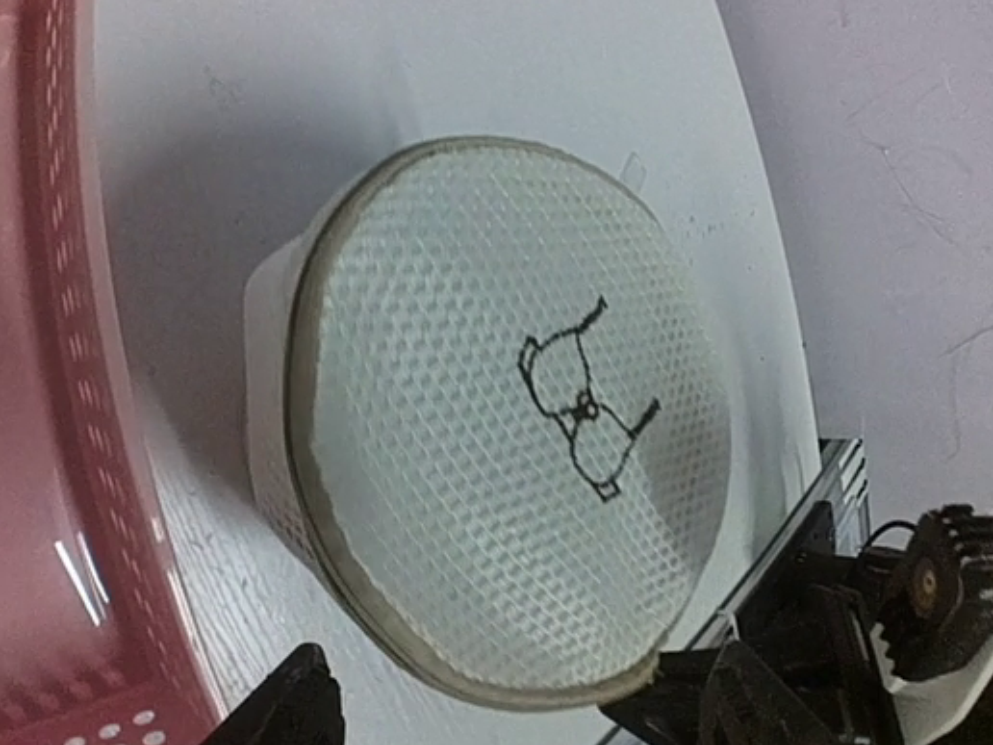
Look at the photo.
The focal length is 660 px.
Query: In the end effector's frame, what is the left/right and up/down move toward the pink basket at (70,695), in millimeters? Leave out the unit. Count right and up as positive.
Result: -172, -110
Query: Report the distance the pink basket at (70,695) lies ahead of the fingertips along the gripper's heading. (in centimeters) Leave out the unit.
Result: 4.5
